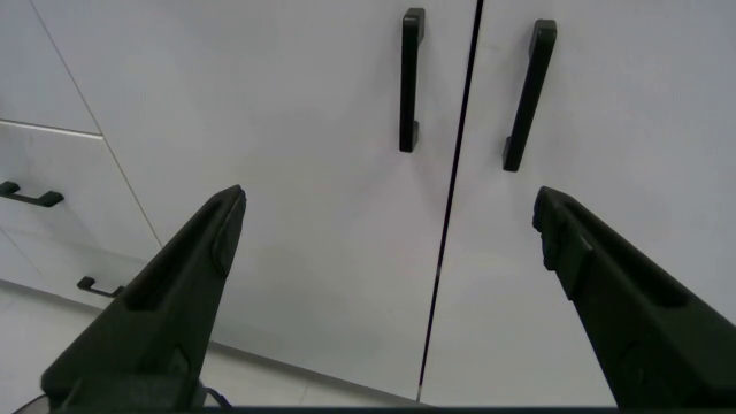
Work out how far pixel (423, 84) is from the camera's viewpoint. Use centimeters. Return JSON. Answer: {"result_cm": 27.7}
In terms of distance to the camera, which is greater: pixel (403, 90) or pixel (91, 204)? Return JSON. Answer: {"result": "pixel (91, 204)"}
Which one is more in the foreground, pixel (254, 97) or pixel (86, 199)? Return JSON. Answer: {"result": "pixel (254, 97)"}
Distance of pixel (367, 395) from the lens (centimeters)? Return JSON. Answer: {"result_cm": 67.0}
